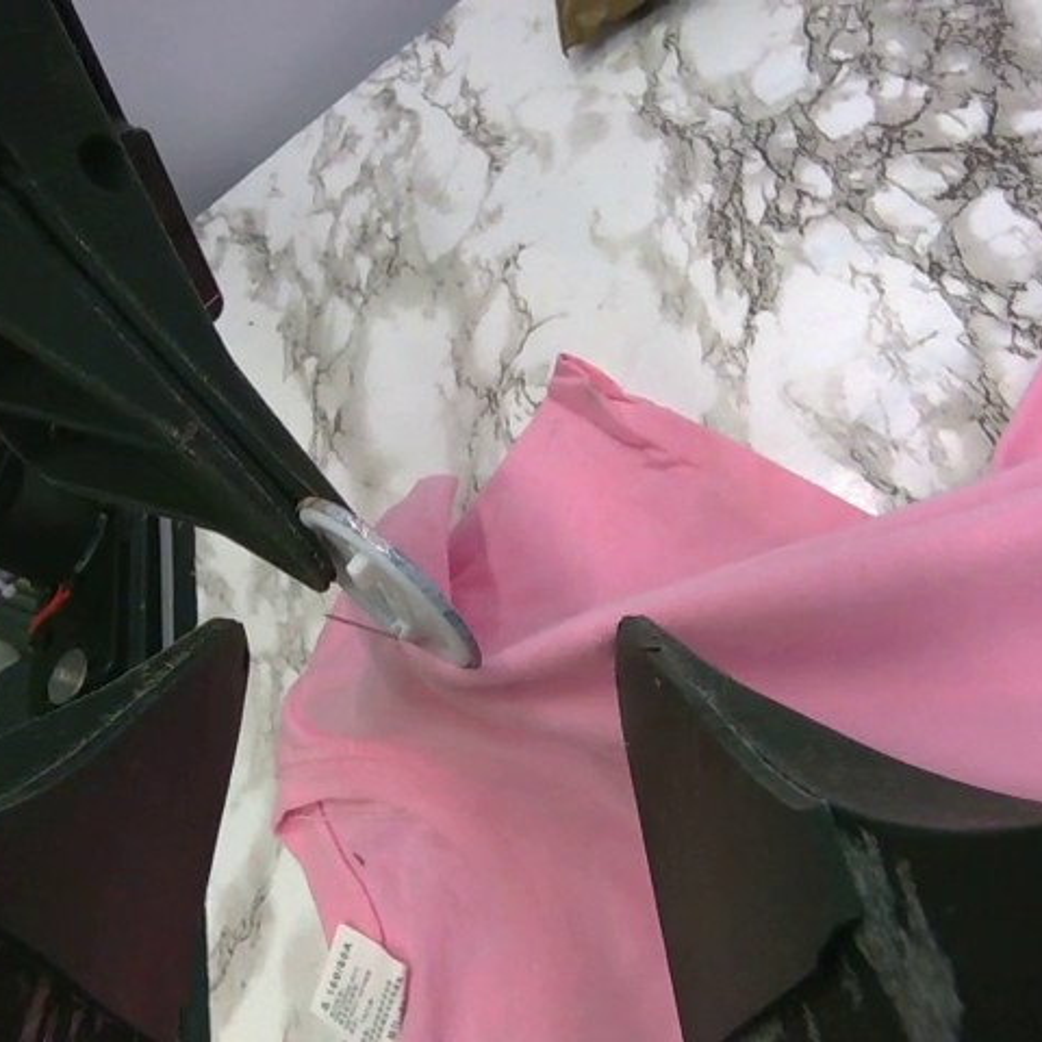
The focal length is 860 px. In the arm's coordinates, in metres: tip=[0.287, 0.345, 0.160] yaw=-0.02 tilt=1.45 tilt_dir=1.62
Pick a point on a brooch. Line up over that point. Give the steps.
Brooch: pixel (391, 587)
Going straight down, the gripper lands at: (426, 638)
Error right in the image ≈ 0.000 m
Error up in the image ≈ 0.005 m
Image right, in the arm's axes = (cos(yaw), sin(yaw)) = (cos(-0.02), sin(-0.02)) = (1.000, -0.020)
Image up, in the arm's axes = (-sin(yaw), cos(yaw)) = (0.020, 1.000)
Move = error right * image right + error up * image up = 0.000 * (1.000, -0.020) + 0.005 * (0.020, 1.000) = (0.000, 0.005) m
New position = tip + move = (0.287, 0.345) + (0.000, 0.005) = (0.287, 0.350) m
Length of the move = sqrt(0.000^2 + 0.005^2) = 0.005 m
Lined up before moving (within 0.02 m)? 0.005 < 0.02, so yes
